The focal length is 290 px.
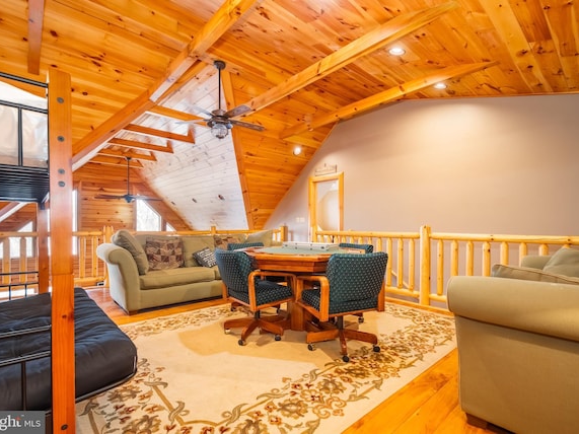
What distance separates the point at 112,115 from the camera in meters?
4.31

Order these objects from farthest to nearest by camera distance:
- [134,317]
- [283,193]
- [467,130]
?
[283,193] > [467,130] > [134,317]

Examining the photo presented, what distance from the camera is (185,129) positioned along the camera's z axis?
5.51m

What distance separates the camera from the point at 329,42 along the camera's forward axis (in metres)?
3.12

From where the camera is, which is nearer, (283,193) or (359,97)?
(359,97)

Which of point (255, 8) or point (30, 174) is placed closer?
point (30, 174)

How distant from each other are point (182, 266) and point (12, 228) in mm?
5747

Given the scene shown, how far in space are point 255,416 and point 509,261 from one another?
148 inches

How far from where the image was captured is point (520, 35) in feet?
7.74

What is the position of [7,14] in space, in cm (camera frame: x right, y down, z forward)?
(-266, -191, 284)

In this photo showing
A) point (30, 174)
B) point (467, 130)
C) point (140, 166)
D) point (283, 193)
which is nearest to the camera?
point (30, 174)

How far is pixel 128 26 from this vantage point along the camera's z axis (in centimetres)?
315

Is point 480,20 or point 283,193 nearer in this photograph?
point 480,20

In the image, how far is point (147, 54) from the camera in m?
3.59

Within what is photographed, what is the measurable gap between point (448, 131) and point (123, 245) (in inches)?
186

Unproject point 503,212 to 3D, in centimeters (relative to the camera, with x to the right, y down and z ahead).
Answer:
(289, -6, 384)

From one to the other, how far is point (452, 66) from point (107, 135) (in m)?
4.80

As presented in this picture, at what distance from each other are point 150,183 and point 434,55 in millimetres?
7827

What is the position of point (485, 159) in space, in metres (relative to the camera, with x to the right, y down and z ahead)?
(2.76, -0.81, 4.01)

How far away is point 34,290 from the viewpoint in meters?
5.35

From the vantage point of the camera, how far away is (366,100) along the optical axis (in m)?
4.43

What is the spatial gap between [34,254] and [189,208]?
3410 mm

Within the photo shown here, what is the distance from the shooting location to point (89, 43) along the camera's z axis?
130 inches
